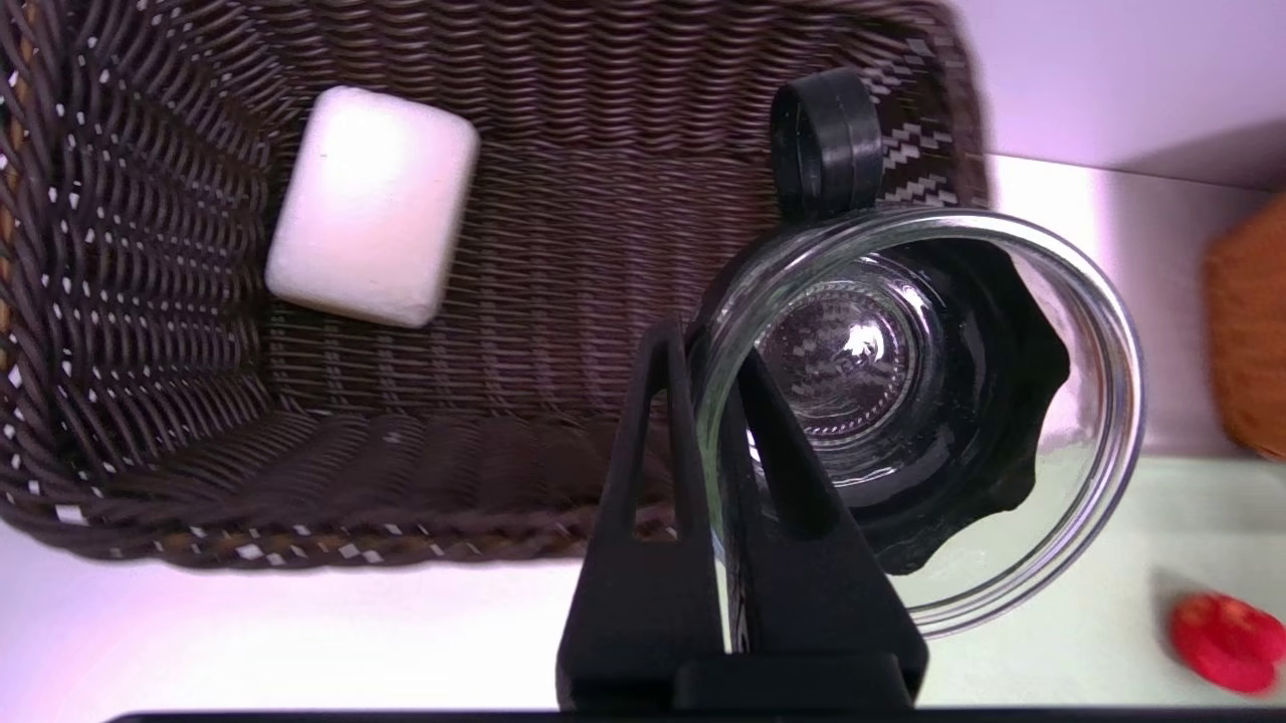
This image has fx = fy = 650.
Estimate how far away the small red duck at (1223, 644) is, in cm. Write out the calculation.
Actual size ≈ 4.5 cm
Opposite edges: (1208, 682), (1241, 600)
Size in pixels = sqrt((1241 - 1208)^2 + (682 - 600)^2) = 88 px
Depth = focal length * actual size / size in pixels = 650 * 4.5 / 88 = 33.2 cm
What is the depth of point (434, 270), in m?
0.246
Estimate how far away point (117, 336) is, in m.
0.190
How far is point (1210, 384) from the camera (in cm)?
37.3
